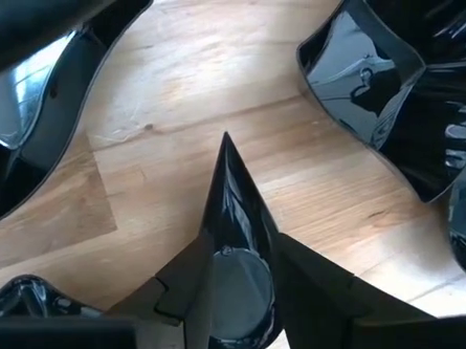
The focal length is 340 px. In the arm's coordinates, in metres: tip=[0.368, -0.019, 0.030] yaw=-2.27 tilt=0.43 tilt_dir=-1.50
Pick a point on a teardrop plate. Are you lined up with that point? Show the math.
Teardrop plate: pixel (233, 231)
Going straight down, the gripper lands at: (229, 243)
Error right in the picture ≈ 0.001 m
Error up in the picture ≈ 0.005 m
Picture right, in the arm's axes = (cos(yaw), sin(yaw)) = (cos(-2.27), sin(-2.27)) = (-0.644, -0.765)
Picture up, in the arm's axes = (-sin(yaw), cos(yaw)) = (0.765, -0.644)
Move = error right × picture right + error up × picture up = 0.001 × (-0.644, -0.765) + 0.005 × (0.765, -0.644) = (0.003, -0.004) m
Target = tip + move = (0.368, -0.019) + (0.003, -0.004) = (0.371, -0.023) m
Distance to move = √(0.003² + (-0.004)²) = 0.005 m
Lined up (within 0.02 m)? 0.005 < 0.02, so yes
